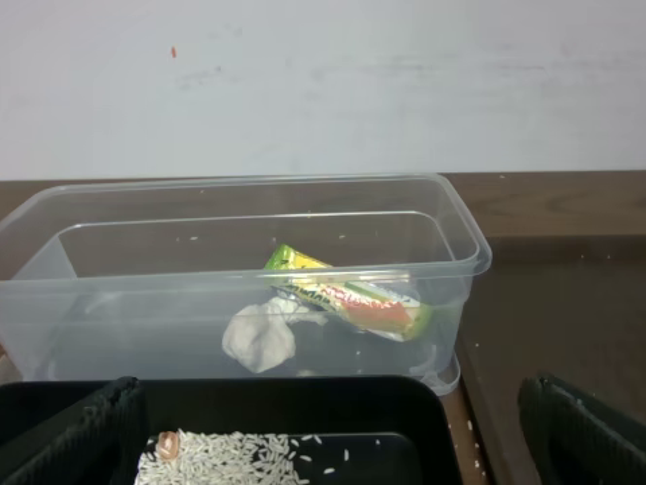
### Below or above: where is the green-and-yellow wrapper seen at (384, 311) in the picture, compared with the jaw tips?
Above

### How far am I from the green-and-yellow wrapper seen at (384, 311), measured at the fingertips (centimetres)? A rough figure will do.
17 centimetres

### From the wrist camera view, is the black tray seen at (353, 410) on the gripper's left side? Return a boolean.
False

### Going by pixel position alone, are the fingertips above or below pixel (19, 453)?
Above

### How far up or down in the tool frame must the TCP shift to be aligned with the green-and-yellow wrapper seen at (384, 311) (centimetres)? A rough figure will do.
Down: 8 centimetres

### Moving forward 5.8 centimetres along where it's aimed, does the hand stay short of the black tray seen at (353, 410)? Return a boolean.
True

